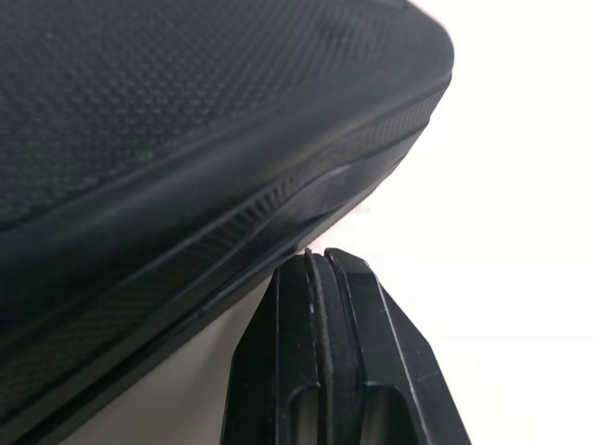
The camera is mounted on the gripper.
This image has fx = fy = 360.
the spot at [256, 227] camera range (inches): 2.5
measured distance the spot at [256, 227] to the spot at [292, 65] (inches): 1.1
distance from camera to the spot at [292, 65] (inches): 2.5
